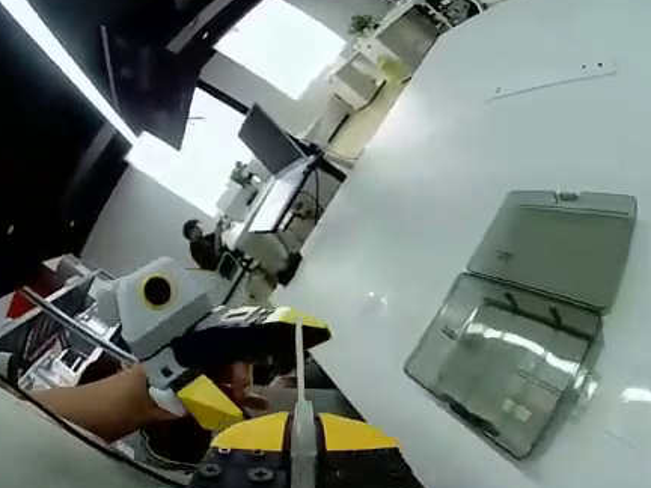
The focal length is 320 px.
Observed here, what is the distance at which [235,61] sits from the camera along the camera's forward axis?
4.277 meters

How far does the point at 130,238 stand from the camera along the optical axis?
152.71 inches

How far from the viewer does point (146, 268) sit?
220 millimetres

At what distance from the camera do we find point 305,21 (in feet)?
14.442

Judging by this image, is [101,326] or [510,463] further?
[101,326]

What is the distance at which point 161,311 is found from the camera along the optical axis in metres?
0.219

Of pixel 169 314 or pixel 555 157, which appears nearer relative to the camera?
pixel 169 314

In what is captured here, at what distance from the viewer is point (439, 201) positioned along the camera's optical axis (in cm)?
48.9

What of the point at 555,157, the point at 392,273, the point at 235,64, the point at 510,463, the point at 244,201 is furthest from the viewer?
the point at 235,64

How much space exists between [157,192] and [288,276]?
3893mm

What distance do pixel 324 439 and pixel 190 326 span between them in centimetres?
18.8

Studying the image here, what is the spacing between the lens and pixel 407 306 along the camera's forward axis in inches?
16.21

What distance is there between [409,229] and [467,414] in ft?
1.137

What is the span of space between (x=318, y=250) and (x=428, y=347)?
51.4 centimetres

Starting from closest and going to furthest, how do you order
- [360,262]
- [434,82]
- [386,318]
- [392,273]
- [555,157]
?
[555,157], [386,318], [392,273], [360,262], [434,82]

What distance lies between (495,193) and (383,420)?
0.324 metres

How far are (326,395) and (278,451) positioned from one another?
36.5 cm

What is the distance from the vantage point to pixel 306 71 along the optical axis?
460.8 cm

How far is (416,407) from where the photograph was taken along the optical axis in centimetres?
29.8

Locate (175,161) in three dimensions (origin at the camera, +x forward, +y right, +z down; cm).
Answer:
(399.4, -205.9, -119.6)

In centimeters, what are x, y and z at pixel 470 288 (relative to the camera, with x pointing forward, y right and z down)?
(30.3, 15.2, 4.3)

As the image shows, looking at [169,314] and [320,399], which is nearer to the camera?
[169,314]

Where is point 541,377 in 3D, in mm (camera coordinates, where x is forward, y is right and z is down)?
(206, 188, 106)
